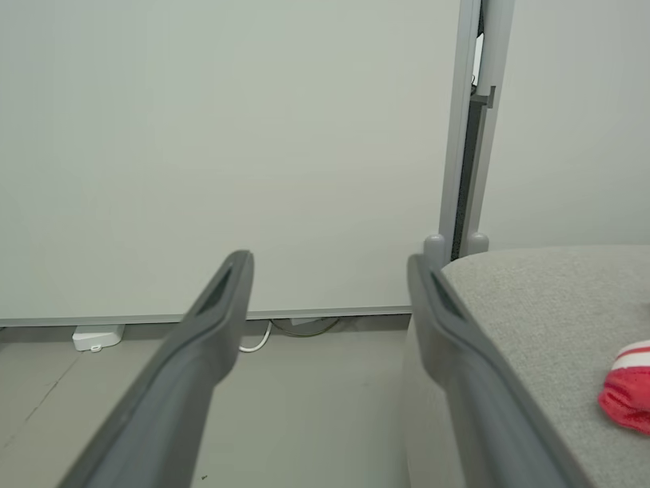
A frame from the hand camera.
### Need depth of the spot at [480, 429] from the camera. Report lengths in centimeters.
6.2 centimetres

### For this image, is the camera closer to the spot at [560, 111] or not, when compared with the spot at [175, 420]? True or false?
False

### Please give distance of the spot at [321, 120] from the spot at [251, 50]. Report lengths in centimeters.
14.4 centimetres

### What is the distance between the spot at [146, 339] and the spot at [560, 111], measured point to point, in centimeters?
91.4 centimetres

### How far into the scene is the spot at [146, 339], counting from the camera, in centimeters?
86.4 centimetres

